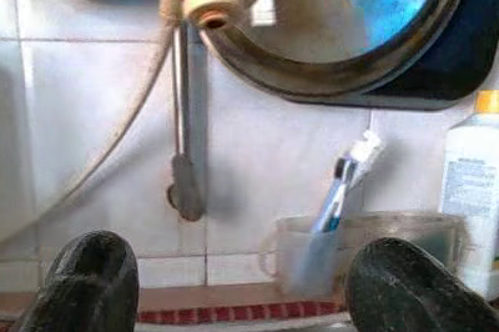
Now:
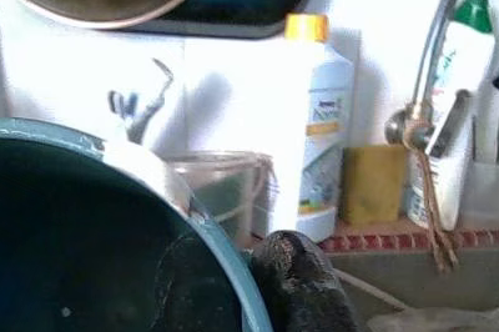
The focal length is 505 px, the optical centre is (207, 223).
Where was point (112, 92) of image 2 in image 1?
[341, 160]
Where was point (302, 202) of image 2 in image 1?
[495, 259]
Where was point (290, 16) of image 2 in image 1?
[479, 91]
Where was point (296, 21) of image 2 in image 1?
[487, 96]
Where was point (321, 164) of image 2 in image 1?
out of view
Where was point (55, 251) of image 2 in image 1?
out of view
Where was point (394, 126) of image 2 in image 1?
out of view
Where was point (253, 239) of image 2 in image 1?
hidden
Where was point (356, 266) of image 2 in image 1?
out of view
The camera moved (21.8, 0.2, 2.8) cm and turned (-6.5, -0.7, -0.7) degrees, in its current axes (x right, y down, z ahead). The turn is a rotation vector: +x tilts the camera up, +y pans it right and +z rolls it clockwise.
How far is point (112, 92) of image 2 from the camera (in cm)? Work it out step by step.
In image 1: (341, 160)
Lens distortion: small
Without the rotation = (341, 160) rotated by (6.5, 0.7, 0.7) degrees = (352, 102)
Parallax in x = 352 - 112 = 240 px
Pixels from centre = 352 - 207 = 145 px
Depth = (focal length * move right - pixels from centre * move ahead) / parallax = (505 * 21.8 - 145 * 2.8) / 240 = (11009 - 406) / 240 = 10603 / 240 = 44.2 cm
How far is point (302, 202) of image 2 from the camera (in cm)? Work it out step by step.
In image 1: (495, 259)
Lens distortion: small
Without the rotation = (495, 259) rotated by (6.5, 0.7, 0.7) degrees = (503, 205)
Parallax in x = 503 - 302 = 201 px
Pixels from centre = 503 - 207 = 296 px
Depth = (focal length * move right - pixels from centre * move ahead) / parallax = (505 * 21.8 - 296 * 2.8) / 201 = (11009 - 828.8) / 201 = 10180.2 / 201 = 50.6 cm
